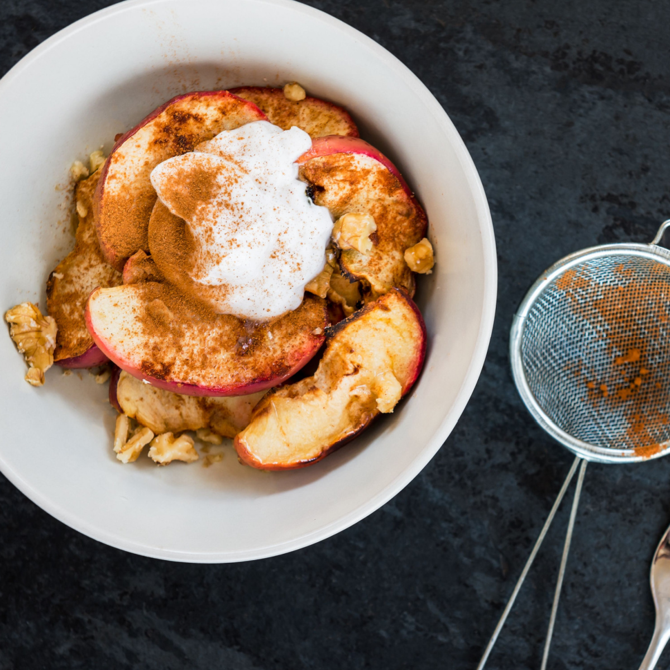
<question>How far is the baked apple slice at (200, 339) away from the whipped cream dollop at (248, 218) (inches)?</question>
<answer>My estimate is 1.6 in.</answer>
<question>Say how far the chopped walnut at (33, 339) is from the surface at (345, 296). Report lengths in inches.</question>
<answer>approx 3.9 in</answer>
<question>The whipped cream dollop is less than 5 in from camera, true? Reply YES or NO.</question>
<answer>NO</answer>
<question>Check whether the distance from the camera to the baked apple slice at (200, 339) exceeds 20 in. Reply YES or NO.</question>
<answer>NO</answer>
<question>Quick one: depth of the chopped walnut at (33, 339) (inches)?</question>
<answer>Roughly 11.1 in from the viewpoint.</answer>
<question>Estimate depth: the surface at (302, 345). Report lengths in inches.</question>
<answer>Approximately 10.9 in.</answer>
<question>The surface at (64, 426) — depth (inches)?</question>
<answer>Roughly 11.3 in.</answer>
<question>Depth reading at the surface at (345, 296) (inches)?</question>
<answer>The depth is 11.3 in.</answer>
